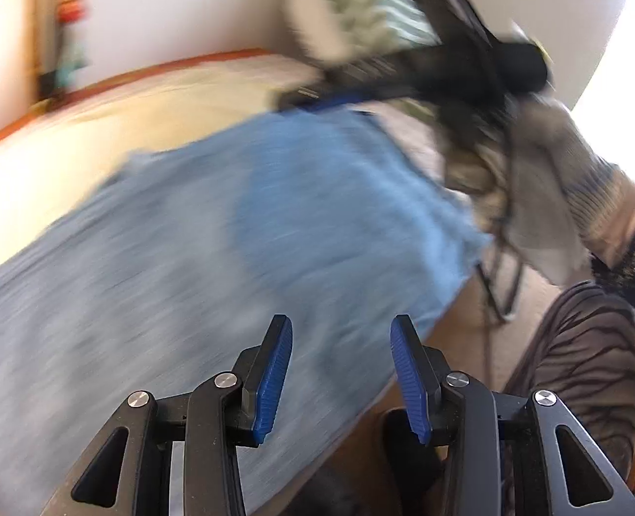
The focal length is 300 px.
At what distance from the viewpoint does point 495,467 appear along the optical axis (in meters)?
0.042

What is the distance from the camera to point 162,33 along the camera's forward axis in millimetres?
381

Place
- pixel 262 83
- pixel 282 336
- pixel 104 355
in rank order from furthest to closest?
pixel 262 83 → pixel 104 355 → pixel 282 336

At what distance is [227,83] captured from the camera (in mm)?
385

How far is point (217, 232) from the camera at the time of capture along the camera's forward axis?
207 mm

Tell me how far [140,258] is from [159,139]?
164 mm

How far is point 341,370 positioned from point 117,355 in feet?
0.432

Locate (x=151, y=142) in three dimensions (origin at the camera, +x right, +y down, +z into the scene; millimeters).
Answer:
(-178, -119, 268)

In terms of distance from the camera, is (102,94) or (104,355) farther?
(102,94)

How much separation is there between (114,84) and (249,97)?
24.0 cm

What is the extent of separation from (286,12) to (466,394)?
782 millimetres

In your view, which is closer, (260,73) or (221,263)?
(221,263)

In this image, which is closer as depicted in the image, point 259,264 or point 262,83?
point 259,264

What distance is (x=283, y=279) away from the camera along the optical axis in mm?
197

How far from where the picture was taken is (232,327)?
0.555 ft

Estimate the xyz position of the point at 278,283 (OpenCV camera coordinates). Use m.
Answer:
(-0.025, 0.017, 0.195)

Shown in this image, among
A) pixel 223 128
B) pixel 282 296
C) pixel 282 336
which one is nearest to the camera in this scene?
pixel 282 336

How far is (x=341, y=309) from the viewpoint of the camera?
19.2cm

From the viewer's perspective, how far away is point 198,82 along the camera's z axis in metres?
0.373

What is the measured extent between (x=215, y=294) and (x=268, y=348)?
0.316 feet

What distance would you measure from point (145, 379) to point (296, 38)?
79.4 centimetres

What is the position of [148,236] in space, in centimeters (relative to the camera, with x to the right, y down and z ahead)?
(-12.2, -1.4, 19.2)

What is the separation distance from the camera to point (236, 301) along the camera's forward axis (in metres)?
0.180
